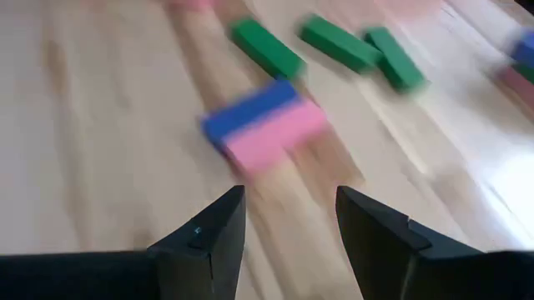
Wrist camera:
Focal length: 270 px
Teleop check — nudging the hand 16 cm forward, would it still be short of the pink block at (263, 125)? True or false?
false
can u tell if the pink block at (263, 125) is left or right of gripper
My answer: left.
